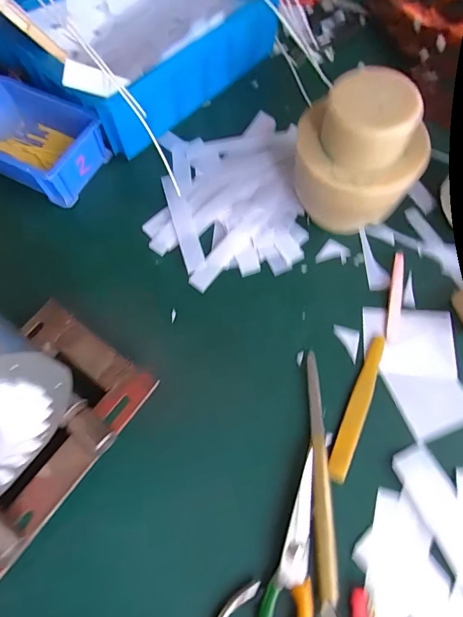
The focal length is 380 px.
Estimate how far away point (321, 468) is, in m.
0.313
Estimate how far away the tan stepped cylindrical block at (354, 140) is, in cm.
35.1
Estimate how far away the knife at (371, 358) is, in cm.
34.8
